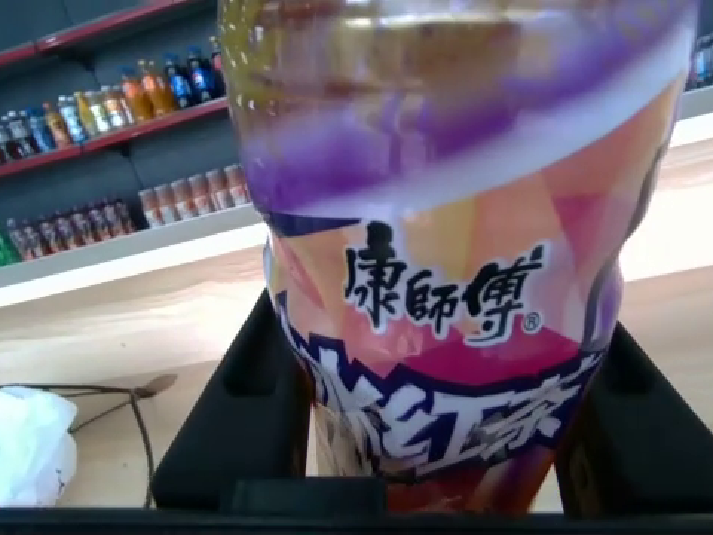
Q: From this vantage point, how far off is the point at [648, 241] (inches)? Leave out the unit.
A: 18.7
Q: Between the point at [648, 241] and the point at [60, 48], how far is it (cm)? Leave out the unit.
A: 230.1
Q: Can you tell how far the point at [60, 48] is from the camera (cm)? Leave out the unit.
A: 201.3
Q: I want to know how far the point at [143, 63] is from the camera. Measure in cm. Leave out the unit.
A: 205.8
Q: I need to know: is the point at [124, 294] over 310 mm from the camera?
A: yep
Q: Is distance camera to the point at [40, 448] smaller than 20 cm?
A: nope
